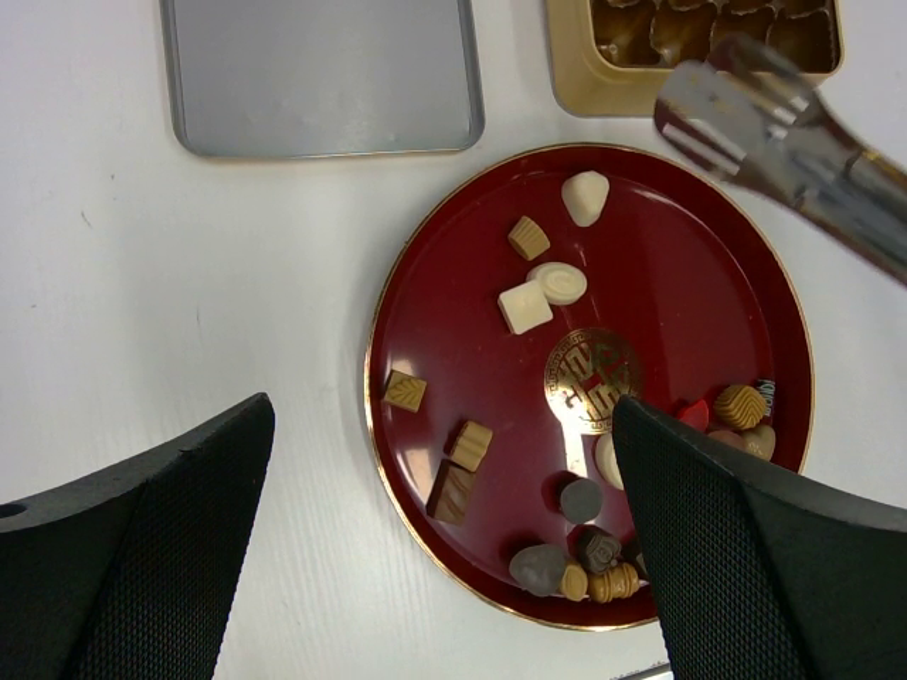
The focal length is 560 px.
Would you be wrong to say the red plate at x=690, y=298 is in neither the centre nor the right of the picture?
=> Yes.
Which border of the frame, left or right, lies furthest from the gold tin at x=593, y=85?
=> Left.
